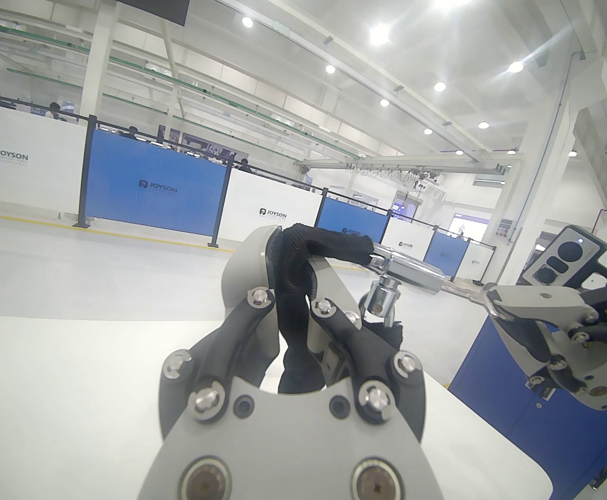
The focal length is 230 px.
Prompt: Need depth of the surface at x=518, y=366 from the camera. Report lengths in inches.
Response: ~35.9 inches

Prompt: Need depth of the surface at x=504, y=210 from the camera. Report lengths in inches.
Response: ~168.5 inches

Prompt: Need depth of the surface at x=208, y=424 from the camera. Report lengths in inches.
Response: ~2.2 inches

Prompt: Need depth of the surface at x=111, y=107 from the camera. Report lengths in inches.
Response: ~166.5 inches

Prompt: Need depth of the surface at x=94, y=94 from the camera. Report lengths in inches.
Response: ~85.9 inches

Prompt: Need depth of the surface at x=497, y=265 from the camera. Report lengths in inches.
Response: ~171.1 inches

